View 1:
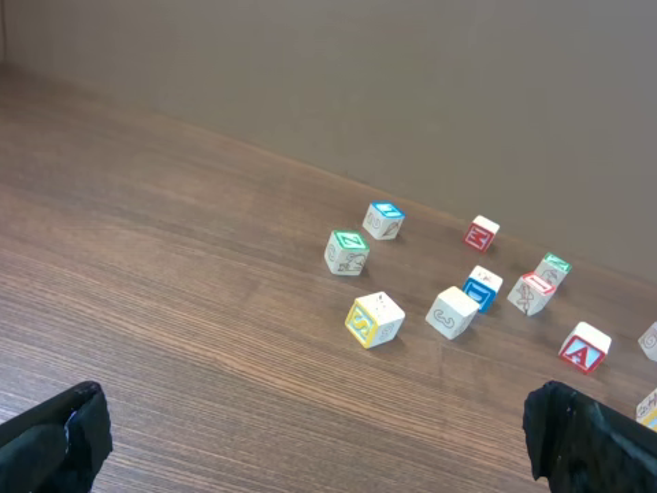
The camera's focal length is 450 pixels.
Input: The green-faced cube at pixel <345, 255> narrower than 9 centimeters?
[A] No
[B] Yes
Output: B
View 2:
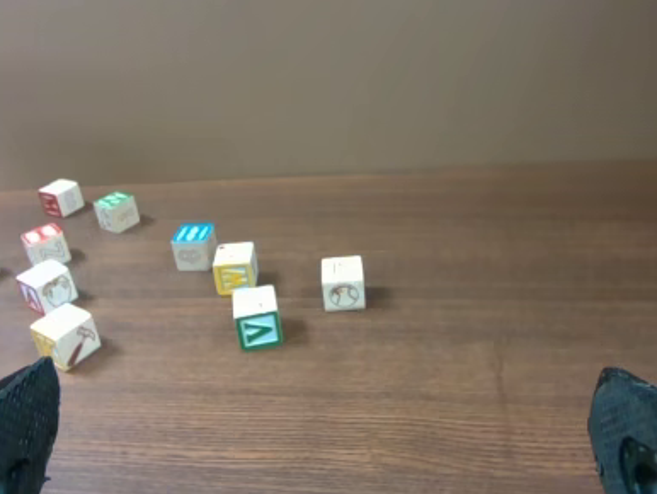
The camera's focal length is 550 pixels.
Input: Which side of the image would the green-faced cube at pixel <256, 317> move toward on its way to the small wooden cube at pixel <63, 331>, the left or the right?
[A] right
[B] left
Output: B
